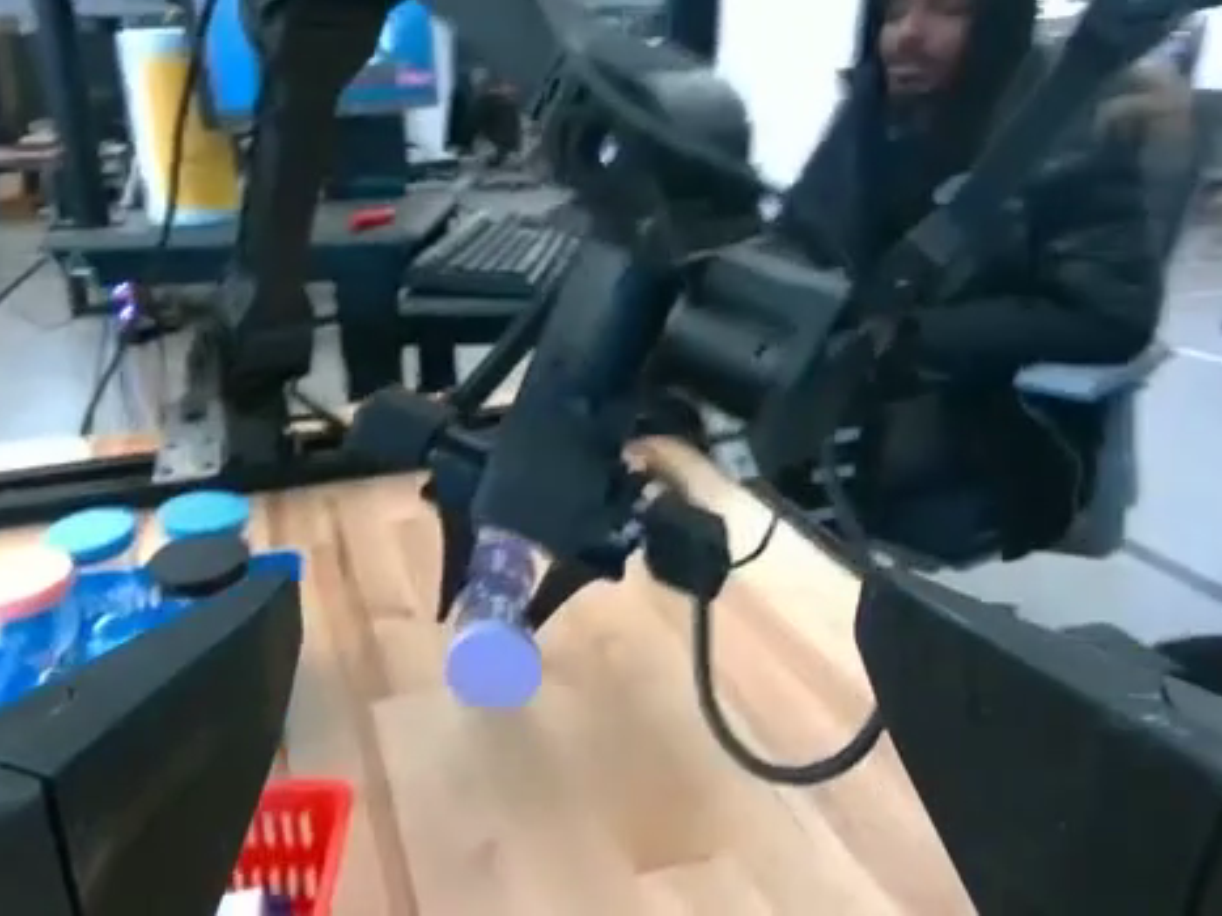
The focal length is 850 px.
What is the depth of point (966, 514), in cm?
131.5
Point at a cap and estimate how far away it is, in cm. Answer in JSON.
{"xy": [490, 668], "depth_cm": 39.6}
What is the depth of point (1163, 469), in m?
2.55
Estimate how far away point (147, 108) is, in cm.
95.9
